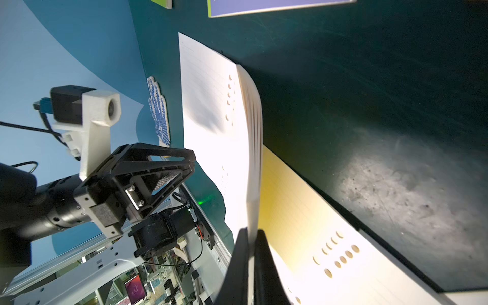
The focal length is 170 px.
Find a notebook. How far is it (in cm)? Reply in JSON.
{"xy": [222, 121], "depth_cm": 22.4}
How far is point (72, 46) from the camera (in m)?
0.42
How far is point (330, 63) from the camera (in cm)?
11.1
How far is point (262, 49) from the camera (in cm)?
14.9
